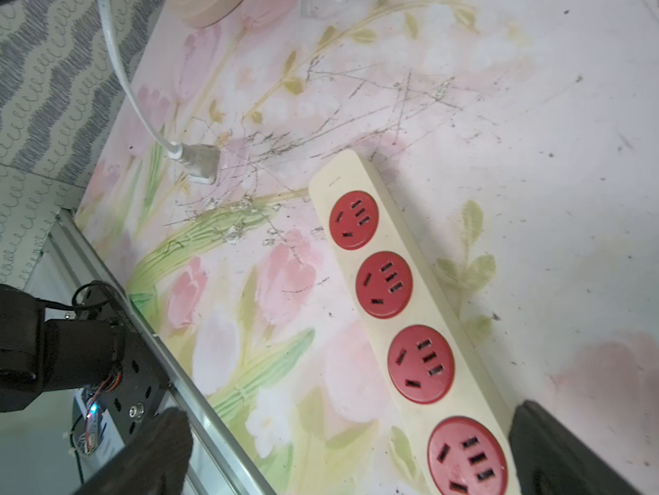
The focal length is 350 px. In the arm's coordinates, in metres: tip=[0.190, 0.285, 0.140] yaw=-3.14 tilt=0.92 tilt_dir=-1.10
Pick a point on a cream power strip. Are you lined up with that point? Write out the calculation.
Cream power strip: at (457, 417)
Going straight down, the gripper lands at: (450, 389)
Offset right in the picture ~ 0.002 m
Offset up in the picture ~ -0.012 m
Picture right, in the arm's axes = (cos(yaw), sin(yaw)) = (cos(-3.14), sin(-3.14)) = (-1.000, -0.002)
Picture up, in the arm's axes = (-sin(yaw), cos(yaw)) = (0.002, -1.000)
Move = offset right * picture right + offset up * picture up = 0.002 * (-1.000, -0.002) + (-0.012) * (0.002, -1.000) = (-0.002, 0.012) m
Goal = tip + move = (0.190, 0.285) + (-0.002, 0.012) = (0.188, 0.297) m
Length of the move = sqrt((-0.002)**2 + 0.012**2) = 0.012 m
Lined up (within 0.02 m)? 0.012 < 0.02, so yes
